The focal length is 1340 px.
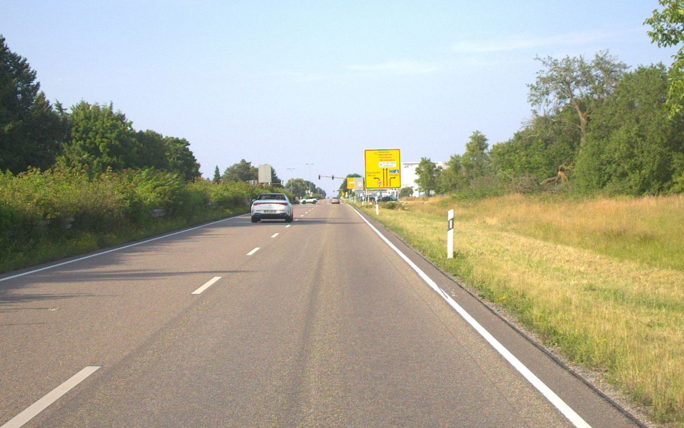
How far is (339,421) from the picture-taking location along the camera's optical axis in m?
8.86

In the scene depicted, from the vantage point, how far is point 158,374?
11.3 m

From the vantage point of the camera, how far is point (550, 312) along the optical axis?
1587cm

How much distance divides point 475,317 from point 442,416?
284 inches

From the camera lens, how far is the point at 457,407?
960cm

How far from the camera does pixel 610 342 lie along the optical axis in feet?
41.7

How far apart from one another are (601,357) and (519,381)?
175 cm

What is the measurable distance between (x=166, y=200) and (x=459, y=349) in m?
37.2

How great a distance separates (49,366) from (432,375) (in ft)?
10.9

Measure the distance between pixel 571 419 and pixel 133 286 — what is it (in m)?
13.0

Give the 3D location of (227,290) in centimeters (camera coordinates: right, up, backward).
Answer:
(-174, -115, -2038)

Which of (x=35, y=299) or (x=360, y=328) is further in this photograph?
(x=35, y=299)

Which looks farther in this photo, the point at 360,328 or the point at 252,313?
the point at 252,313

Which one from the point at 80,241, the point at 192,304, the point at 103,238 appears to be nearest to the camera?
the point at 192,304

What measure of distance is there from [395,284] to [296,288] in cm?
193

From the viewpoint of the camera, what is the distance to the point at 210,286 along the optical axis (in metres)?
21.4

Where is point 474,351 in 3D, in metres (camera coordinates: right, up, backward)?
(1.28, -1.31, -12.99)

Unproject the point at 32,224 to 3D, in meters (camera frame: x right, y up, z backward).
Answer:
(-6.59, -0.23, -28.67)

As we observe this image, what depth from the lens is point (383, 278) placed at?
23339 mm

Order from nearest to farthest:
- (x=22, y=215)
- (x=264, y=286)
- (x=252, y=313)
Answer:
(x=252, y=313) < (x=264, y=286) < (x=22, y=215)

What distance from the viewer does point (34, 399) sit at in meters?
9.84

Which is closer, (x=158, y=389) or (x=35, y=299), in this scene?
(x=158, y=389)

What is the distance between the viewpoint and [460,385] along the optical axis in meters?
10.6
